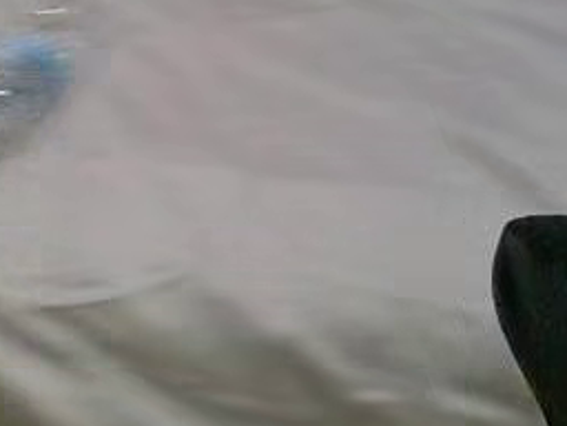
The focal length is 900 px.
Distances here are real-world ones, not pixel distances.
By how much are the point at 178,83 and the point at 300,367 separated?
0.830 ft

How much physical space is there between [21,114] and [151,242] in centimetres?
15.1

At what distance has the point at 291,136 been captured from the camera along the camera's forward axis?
0.611 metres

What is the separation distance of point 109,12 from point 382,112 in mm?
260

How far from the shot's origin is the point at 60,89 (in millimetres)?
642

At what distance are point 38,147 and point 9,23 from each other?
182mm

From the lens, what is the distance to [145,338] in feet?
1.680

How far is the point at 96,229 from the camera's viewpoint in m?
0.532

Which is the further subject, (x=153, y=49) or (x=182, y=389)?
(x=153, y=49)

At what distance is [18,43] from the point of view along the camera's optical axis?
61.1 cm

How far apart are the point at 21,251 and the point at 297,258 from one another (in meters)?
0.162

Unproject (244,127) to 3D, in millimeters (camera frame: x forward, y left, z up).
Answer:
(619, 28, 59)

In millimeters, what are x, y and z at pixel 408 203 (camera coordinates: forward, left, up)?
(557, -74, 6)

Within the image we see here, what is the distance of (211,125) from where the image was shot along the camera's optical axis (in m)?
0.620

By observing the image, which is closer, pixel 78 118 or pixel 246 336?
pixel 246 336

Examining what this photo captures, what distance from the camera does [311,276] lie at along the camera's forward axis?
51.5 centimetres

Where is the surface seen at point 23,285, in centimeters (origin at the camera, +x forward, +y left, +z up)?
(50.3, 15.0, -4.1)

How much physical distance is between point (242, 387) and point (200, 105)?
0.719 feet

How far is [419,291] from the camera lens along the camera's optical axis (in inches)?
20.14

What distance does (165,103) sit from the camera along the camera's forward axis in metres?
0.637
